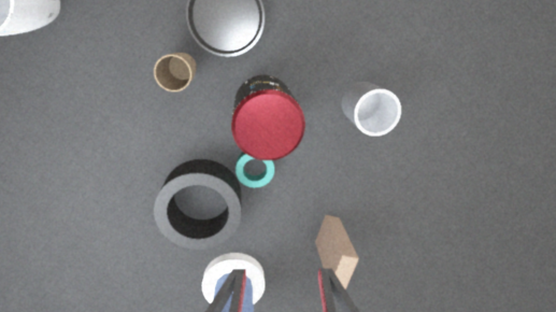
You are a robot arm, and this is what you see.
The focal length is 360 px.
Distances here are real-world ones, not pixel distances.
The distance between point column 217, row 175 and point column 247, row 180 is 2 in.
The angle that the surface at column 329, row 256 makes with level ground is 90 deg.
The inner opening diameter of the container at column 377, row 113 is 2 in.
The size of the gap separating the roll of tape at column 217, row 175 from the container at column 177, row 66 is 4 in.
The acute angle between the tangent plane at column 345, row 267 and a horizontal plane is 1 deg.
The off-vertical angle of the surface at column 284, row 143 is 90 deg.
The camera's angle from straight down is 21 deg.
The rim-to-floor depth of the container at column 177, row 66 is 2 in.
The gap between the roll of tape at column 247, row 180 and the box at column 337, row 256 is 4 in.
